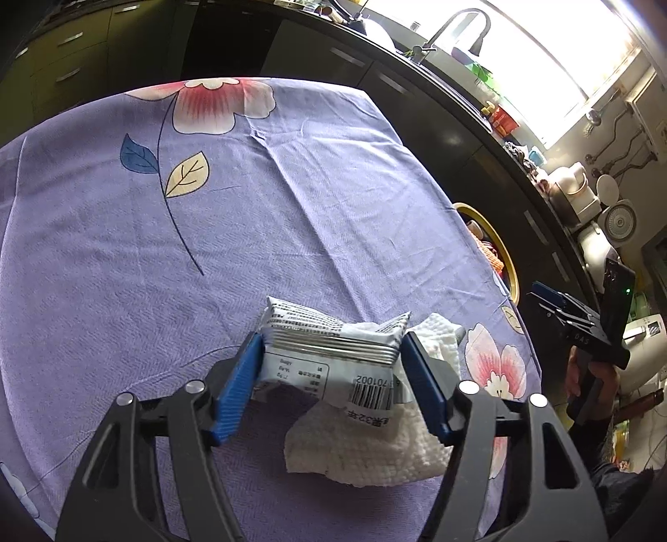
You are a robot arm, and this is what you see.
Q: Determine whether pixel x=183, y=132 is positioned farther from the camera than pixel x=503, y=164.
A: No.
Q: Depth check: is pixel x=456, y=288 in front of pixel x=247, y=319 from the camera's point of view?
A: No.
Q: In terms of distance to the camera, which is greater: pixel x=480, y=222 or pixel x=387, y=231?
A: pixel x=480, y=222
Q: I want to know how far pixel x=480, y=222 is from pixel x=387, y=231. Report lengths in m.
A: 0.389
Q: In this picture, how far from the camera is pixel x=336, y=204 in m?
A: 0.209
